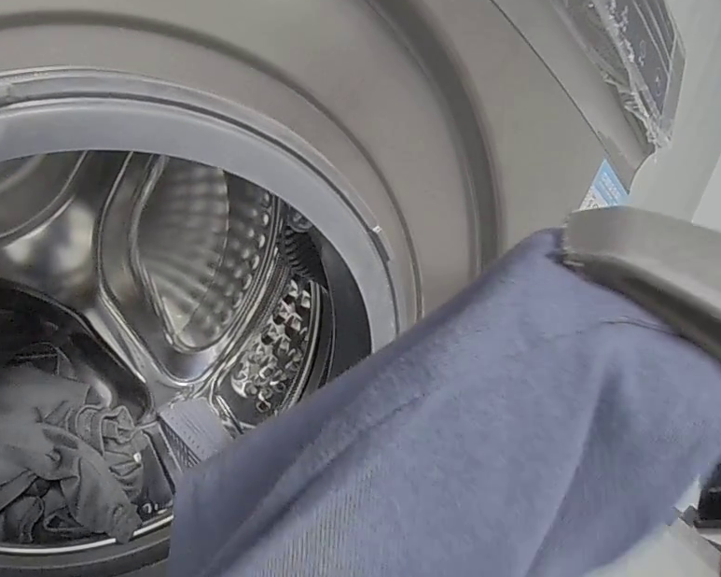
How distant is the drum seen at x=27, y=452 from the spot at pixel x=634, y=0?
52.7 cm
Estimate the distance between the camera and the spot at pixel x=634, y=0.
25.6 cm
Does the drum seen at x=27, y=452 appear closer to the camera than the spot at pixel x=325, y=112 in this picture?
nope
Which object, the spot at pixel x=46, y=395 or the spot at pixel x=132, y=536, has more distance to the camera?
the spot at pixel x=46, y=395
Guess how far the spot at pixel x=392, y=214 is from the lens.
23.0 cm
